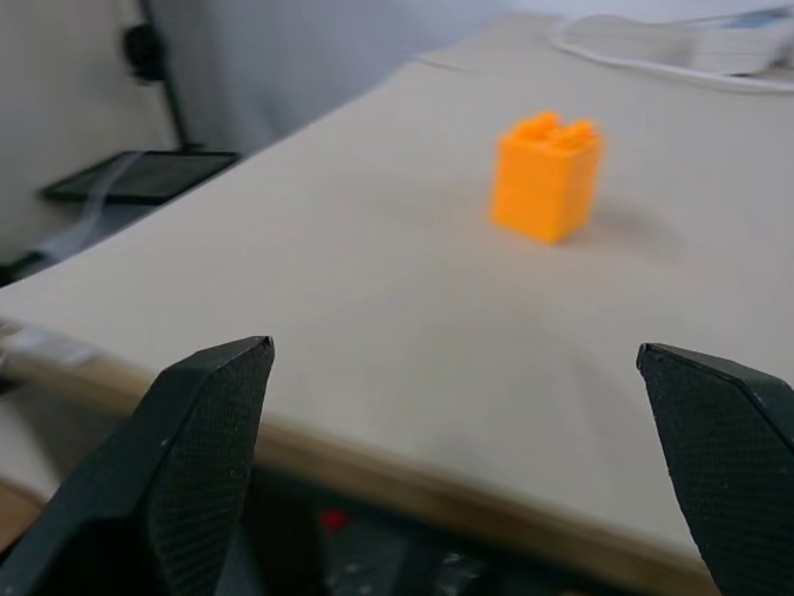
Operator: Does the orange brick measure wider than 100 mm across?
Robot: no
